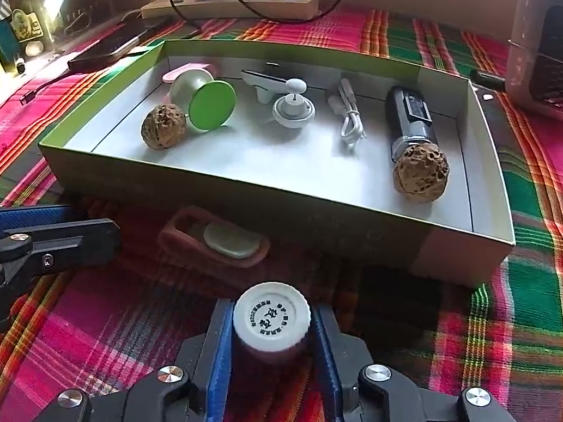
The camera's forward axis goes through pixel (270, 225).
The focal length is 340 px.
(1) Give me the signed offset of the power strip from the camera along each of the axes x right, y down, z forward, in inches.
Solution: (-1.8, -11.5, 14.7)
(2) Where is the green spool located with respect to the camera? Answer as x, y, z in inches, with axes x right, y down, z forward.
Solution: (-1.4, -2.9, 7.7)
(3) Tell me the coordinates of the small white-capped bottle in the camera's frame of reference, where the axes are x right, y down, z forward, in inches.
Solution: (0.0, 1.2, 4.3)
